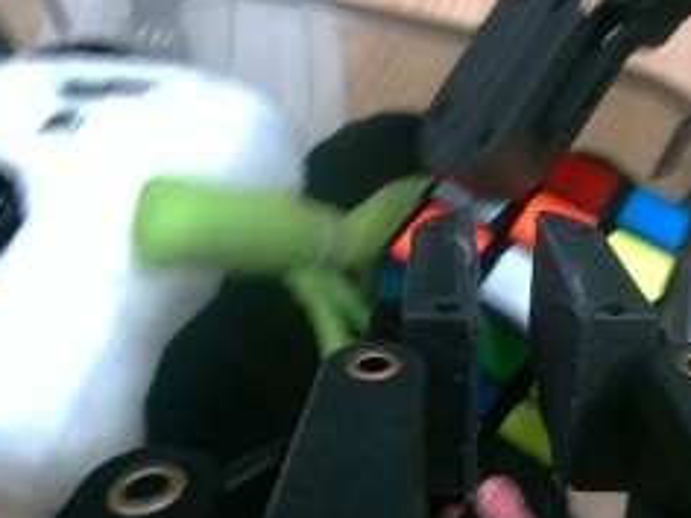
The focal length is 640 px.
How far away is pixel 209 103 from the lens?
189 mm

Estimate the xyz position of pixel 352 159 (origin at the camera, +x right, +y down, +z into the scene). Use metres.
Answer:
(0.003, -0.031, 0.200)

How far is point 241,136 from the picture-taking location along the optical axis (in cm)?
18.5

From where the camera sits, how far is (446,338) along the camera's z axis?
0.255 ft

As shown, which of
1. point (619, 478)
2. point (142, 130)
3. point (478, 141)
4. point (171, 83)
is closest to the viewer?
point (619, 478)

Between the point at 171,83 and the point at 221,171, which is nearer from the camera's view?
the point at 221,171

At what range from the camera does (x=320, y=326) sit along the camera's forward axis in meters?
0.128

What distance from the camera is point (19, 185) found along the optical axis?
0.163 m

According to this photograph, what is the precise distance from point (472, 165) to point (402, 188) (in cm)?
8.7

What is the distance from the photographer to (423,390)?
6.8 centimetres

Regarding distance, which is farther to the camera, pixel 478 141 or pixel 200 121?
pixel 200 121

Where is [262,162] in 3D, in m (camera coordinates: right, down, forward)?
(-0.023, -0.028, 0.187)

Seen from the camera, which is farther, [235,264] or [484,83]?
[235,264]

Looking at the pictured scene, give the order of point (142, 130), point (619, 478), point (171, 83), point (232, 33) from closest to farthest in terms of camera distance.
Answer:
point (619, 478)
point (142, 130)
point (171, 83)
point (232, 33)

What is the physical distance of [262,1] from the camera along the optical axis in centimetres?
20.9

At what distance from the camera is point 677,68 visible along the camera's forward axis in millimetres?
354

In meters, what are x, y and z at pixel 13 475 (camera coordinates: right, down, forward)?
(-0.071, 0.047, 0.150)

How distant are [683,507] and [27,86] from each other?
18.4 centimetres

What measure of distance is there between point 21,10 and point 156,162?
3.84 inches

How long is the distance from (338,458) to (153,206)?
0.078m

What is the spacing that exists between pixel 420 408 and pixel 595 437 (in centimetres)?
2.6

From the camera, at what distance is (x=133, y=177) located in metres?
0.161

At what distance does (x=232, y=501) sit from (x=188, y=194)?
0.240 feet
